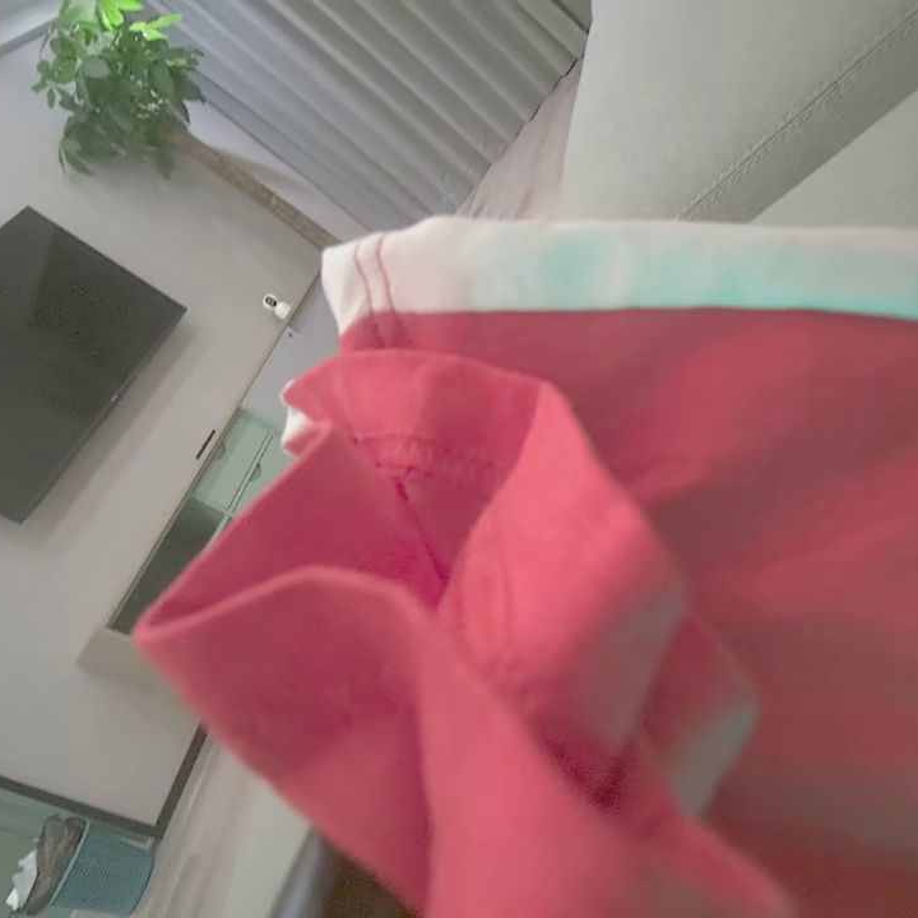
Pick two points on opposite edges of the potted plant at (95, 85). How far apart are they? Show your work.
Actual size ≈ 70.0 cm
Endpoints: (35, 84), (199, 89)
Size in pixels = √((199 − 35)² + (89 − 84)²) = 164 px
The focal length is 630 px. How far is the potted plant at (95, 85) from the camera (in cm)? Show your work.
Distance from the camera = focal length × actual size / size in pixels = 630 × 70.0 / 164 = 268.9 cm
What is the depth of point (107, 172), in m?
2.871
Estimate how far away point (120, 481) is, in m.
2.393
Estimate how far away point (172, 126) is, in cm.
305.3
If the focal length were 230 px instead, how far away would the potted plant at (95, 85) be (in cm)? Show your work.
Distance from the camera = focal length × actual size / size in pixels = 230 × 70.0 / 164 = 98.2 cm
